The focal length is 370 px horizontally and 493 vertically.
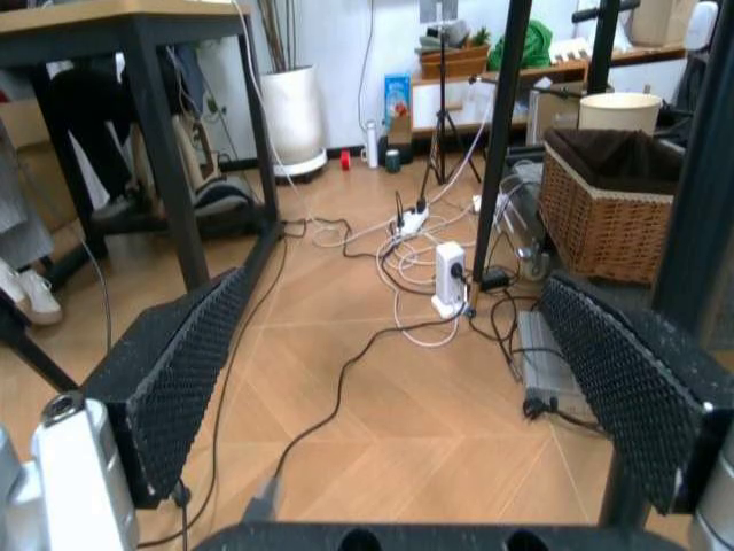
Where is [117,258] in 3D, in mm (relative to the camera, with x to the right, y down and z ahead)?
(-1207, -62, 1785)

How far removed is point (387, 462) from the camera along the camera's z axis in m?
0.813

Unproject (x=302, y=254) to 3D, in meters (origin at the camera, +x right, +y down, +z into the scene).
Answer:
(-0.272, -0.070, 1.594)

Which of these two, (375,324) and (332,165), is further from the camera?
(332,165)

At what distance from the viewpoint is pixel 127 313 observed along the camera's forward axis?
1400 millimetres

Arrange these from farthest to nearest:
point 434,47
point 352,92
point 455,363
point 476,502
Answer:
point 352,92
point 434,47
point 455,363
point 476,502

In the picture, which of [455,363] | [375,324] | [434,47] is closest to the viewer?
[455,363]

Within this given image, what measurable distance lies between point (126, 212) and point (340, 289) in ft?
3.665

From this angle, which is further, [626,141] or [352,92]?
[352,92]

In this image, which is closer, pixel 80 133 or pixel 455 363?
pixel 455 363

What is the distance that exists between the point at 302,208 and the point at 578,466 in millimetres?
1563

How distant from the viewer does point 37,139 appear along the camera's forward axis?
209.1cm

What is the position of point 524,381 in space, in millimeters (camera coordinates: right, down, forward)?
(384, 191, 893)

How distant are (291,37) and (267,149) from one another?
102.5cm

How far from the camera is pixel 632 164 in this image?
1202 mm

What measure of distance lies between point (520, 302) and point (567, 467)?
48.7 centimetres

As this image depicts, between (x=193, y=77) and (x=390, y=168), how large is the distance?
1123 mm

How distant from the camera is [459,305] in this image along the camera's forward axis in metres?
1.160

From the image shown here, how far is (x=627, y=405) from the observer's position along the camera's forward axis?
87 mm

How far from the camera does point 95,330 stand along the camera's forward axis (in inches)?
52.71

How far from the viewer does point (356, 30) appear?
7.679ft

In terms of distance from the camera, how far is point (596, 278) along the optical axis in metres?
0.980

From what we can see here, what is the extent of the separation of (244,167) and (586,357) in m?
2.776
